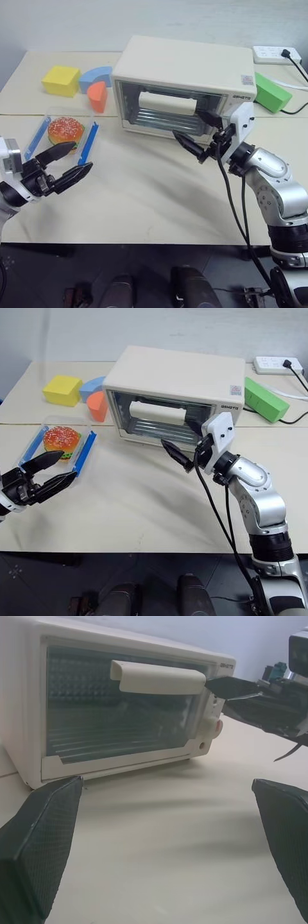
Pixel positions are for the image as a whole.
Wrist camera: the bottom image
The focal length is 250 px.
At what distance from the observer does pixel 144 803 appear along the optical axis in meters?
0.316

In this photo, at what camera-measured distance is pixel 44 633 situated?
0.658ft

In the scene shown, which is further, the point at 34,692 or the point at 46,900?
the point at 34,692

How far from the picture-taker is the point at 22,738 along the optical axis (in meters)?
0.248

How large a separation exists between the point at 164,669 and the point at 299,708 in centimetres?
15.3

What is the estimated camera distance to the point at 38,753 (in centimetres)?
25.0

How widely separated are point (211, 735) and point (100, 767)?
0.193m

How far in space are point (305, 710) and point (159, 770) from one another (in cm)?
20.9

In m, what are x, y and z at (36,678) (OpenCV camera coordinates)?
(-0.099, -0.078, 0.212)

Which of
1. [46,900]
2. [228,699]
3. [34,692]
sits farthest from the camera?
[228,699]

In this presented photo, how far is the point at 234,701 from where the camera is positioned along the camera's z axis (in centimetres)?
30.8

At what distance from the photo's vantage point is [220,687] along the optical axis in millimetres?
312

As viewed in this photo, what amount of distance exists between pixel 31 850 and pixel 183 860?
0.210 m

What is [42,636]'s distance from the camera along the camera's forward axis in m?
0.201

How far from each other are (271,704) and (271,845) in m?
0.236

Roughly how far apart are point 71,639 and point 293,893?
23.4cm

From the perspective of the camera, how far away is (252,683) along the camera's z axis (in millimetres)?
294

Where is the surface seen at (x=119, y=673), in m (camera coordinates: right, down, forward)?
(-0.033, -0.093, 0.244)

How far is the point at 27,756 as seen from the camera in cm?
25.0

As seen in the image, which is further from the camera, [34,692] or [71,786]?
[34,692]

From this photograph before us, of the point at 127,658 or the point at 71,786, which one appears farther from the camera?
the point at 127,658

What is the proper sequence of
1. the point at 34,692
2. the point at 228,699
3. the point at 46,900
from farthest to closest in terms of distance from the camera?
the point at 228,699
the point at 34,692
the point at 46,900

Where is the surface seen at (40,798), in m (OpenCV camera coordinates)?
(-0.033, 0.008, 0.072)
